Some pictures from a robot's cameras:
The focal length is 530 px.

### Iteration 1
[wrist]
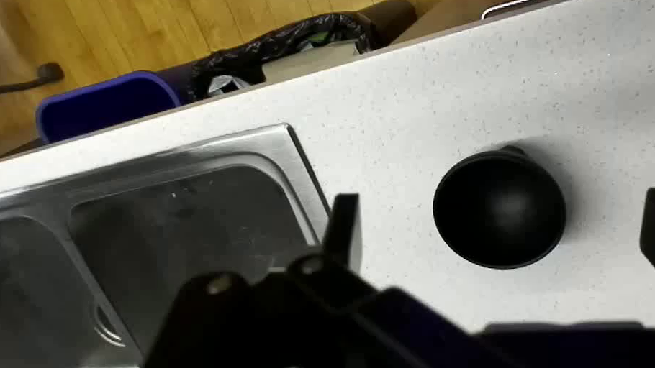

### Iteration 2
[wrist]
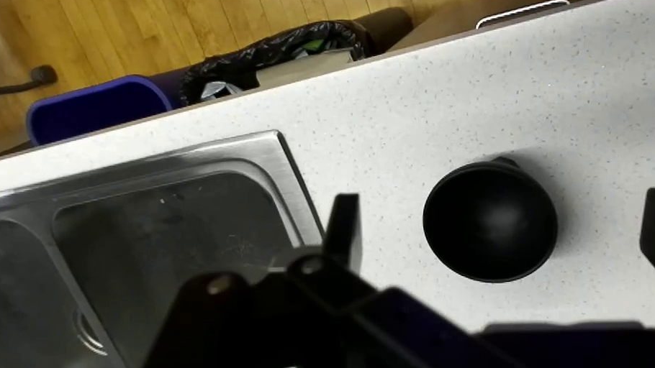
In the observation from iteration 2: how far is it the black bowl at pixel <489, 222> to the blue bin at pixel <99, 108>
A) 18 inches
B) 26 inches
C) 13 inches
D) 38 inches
D

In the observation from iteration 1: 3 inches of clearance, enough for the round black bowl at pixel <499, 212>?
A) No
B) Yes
A

